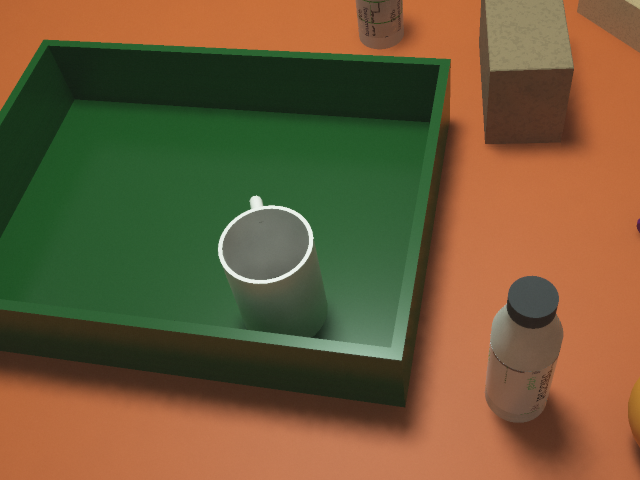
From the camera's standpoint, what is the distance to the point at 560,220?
674 millimetres

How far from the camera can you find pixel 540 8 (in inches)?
27.59

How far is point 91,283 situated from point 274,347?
21.9 cm

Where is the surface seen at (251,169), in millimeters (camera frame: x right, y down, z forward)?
(-64, -66, 747)

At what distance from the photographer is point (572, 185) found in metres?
0.694

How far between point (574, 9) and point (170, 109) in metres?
0.435

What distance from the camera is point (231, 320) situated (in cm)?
65.0

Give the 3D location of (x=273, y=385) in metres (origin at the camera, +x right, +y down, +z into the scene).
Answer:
(-0.036, 0.111, 0.607)

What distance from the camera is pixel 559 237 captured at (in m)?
0.663

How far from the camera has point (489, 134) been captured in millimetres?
723

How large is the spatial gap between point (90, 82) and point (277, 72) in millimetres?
205

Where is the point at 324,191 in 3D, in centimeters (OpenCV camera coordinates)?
(0.4, -4.4, 72.0)

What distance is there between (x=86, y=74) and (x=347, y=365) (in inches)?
17.20

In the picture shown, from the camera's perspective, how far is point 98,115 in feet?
2.679

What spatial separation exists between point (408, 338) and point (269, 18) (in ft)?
1.527

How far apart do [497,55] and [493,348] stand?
0.911 feet

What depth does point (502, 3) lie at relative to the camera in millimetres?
711

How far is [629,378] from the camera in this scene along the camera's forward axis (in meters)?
0.582
